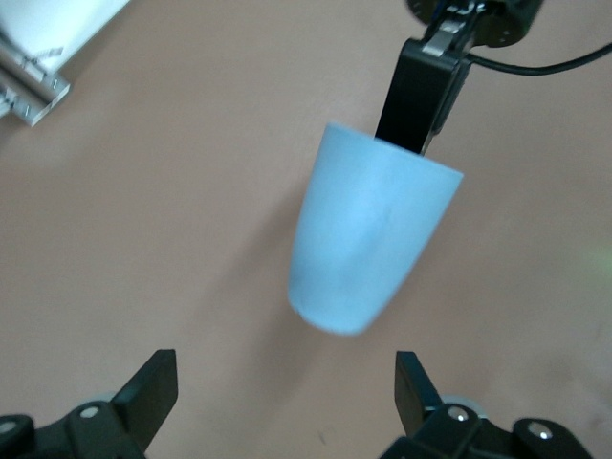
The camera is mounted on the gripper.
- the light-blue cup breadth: 8.4 cm.
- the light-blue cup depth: 22.3 cm.
